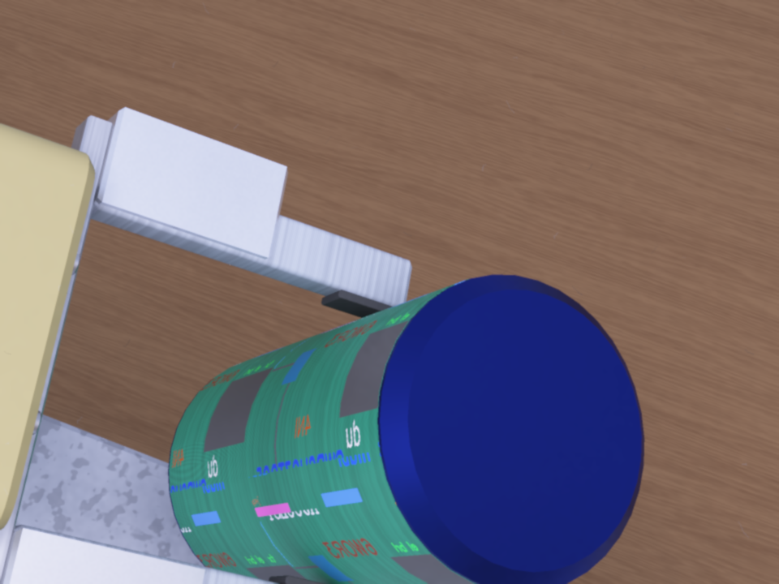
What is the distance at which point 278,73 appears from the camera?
1.47 meters

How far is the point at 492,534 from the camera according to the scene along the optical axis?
292mm

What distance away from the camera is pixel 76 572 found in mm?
304

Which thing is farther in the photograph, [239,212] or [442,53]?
[442,53]

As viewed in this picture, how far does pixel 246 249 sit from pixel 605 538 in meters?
0.10

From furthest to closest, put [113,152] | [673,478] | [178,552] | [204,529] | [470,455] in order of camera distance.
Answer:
[673,478] → [178,552] → [204,529] → [113,152] → [470,455]

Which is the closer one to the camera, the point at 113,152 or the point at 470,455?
the point at 470,455

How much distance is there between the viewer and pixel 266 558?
351 millimetres

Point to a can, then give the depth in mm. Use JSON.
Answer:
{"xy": [418, 446], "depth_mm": 287}

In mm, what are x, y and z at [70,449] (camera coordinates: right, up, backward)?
(-98, -49, -454)

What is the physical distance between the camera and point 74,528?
17.43 inches

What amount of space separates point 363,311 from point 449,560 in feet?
0.28

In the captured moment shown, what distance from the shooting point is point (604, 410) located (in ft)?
1.02

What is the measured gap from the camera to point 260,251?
0.34 meters

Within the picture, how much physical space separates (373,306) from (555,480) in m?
0.07

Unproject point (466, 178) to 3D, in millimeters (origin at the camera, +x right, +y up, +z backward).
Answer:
(74, 109, -1409)

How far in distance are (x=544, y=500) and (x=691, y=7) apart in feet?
4.16

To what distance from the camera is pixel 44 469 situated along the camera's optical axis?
451mm
